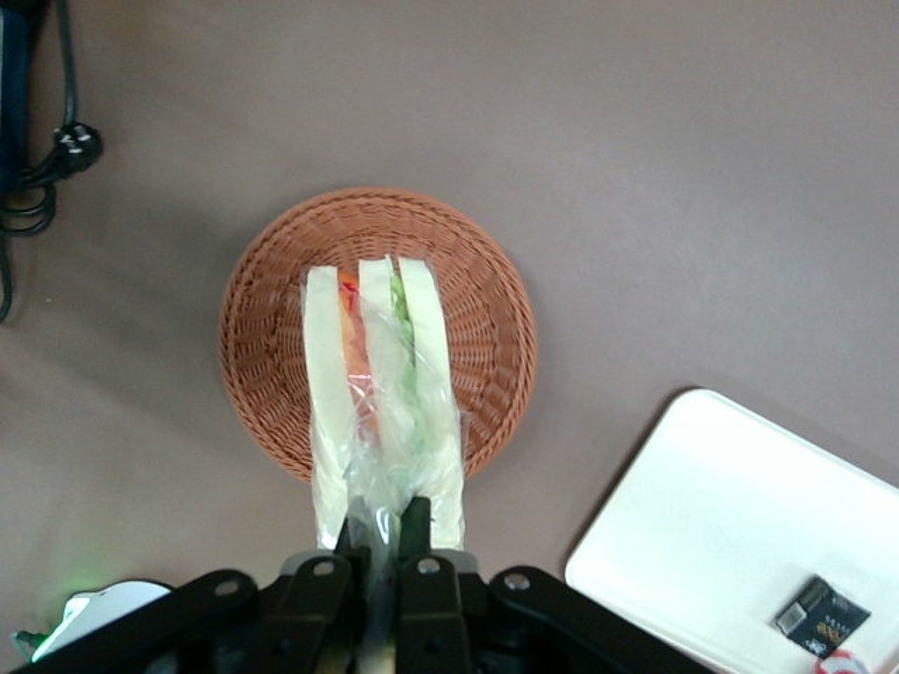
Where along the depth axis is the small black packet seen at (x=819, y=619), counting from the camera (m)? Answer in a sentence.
Seen from the camera, the small black packet seen at (x=819, y=619) lies at a depth of 0.566 meters.

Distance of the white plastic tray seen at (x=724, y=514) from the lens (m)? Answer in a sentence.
The distance between the lens and the white plastic tray seen at (x=724, y=514) is 0.570 meters.

